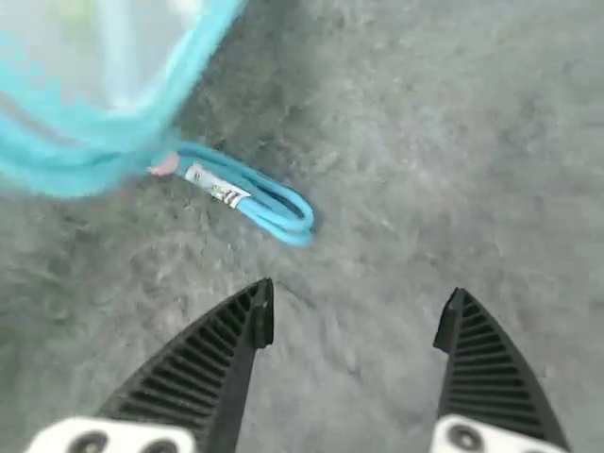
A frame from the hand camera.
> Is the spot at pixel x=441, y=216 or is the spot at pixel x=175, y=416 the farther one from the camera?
the spot at pixel x=441, y=216
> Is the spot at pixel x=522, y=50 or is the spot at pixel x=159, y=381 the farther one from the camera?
the spot at pixel x=522, y=50
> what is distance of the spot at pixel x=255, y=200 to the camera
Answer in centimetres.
23.7 cm
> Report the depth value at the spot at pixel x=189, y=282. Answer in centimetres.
23.8 cm
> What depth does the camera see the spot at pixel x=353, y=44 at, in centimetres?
24.6 cm
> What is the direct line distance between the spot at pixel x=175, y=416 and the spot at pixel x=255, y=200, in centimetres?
16.5 cm
